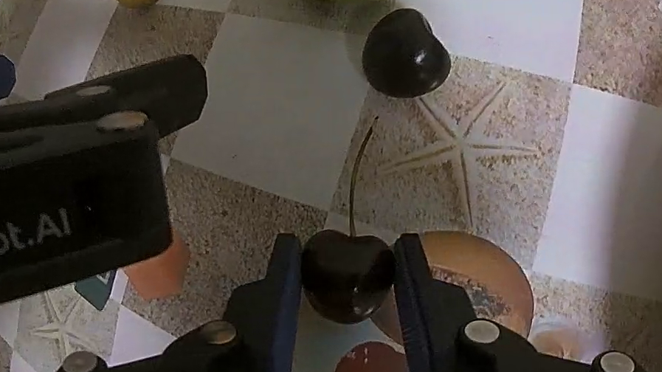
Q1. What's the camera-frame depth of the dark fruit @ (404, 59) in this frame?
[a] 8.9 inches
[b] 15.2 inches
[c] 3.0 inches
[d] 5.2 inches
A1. d

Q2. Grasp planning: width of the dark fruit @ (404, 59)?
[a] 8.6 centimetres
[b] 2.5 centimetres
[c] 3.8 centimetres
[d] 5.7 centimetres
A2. b

